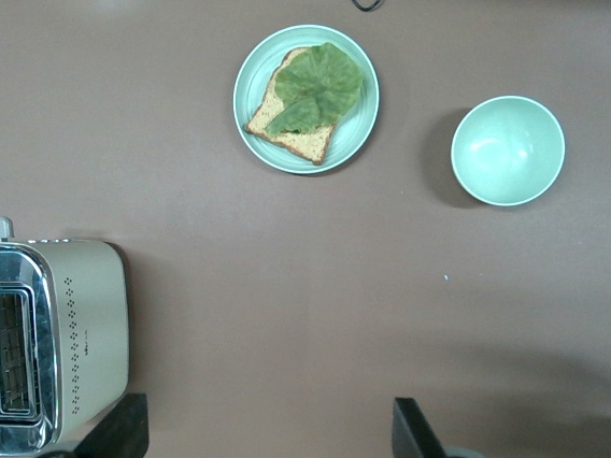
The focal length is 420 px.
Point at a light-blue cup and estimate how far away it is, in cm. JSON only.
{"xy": [507, 144], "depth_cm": 54.5}
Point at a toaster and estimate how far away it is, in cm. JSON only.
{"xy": [48, 296], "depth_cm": 46.4}
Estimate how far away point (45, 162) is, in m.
0.631
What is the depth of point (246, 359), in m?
0.618
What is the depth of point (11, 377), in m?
0.485
